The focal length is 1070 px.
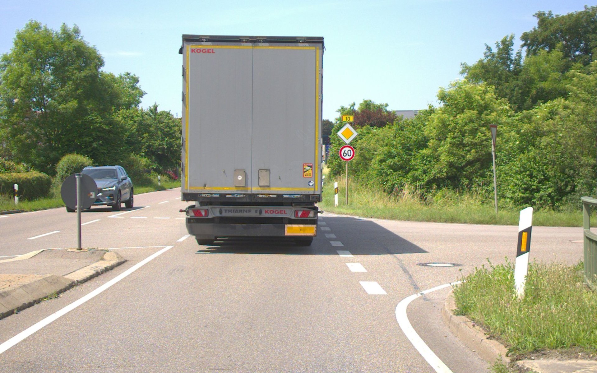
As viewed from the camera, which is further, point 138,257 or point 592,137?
point 592,137

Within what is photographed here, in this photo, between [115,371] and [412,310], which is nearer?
[115,371]

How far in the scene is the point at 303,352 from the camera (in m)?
8.95

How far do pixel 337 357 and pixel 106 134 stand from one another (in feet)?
203

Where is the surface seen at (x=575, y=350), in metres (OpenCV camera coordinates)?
(2.00, 1.19, 7.62)

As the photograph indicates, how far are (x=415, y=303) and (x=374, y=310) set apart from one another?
85 cm

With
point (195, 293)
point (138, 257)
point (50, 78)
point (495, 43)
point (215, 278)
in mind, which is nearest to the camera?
point (195, 293)

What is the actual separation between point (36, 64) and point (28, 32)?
110 inches

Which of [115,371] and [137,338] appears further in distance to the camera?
[137,338]

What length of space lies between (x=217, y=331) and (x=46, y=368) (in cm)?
221

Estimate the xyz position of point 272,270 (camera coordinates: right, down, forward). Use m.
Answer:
(-0.37, 1.34, 16.30)

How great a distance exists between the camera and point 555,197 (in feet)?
123

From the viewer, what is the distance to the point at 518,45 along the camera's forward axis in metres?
78.3

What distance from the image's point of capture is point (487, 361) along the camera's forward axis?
8549mm

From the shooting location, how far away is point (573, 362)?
24.4 ft

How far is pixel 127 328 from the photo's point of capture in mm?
10096

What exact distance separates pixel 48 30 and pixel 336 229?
4647 cm

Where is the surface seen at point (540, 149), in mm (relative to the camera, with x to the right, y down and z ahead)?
(8892, -1220, 38799)

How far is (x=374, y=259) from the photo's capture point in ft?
61.4

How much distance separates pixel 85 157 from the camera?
6200 centimetres

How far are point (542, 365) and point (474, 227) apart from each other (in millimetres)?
22416

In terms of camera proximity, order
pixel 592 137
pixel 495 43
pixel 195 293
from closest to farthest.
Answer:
1. pixel 195 293
2. pixel 592 137
3. pixel 495 43

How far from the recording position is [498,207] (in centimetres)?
3740
